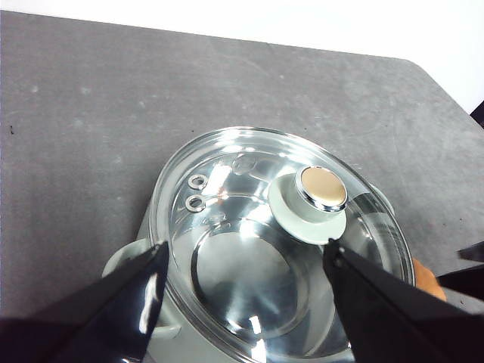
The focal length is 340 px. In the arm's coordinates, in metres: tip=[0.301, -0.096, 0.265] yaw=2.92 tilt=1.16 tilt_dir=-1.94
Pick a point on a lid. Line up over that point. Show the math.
Lid: at (251, 285)
Where the gripper would land: below the picture
Gap right in the picture ≈ 0.080 m
Gap up in the picture ≈ 0.114 m
Picture right, in the arm's axes = (cos(yaw), sin(yaw)) = (cos(2.92), sin(2.92)) = (-0.976, 0.220)
Picture up, in the arm's axes = (-sin(yaw), cos(yaw)) = (-0.220, -0.976)
Move = gap right · picture right + gap up · picture up = 0.080 · (-0.976, 0.220) + 0.114 · (-0.220, -0.976) = (-0.103, -0.094) m
Goal = tip + move = (0.301, -0.096) + (-0.103, -0.094) = (0.198, -0.190) m
Length of the move = √((-0.103)² + (-0.094)²) = 0.139 m
Lined up before the move (within 0.02 m)? 0.139 ≥ 0.02, so no
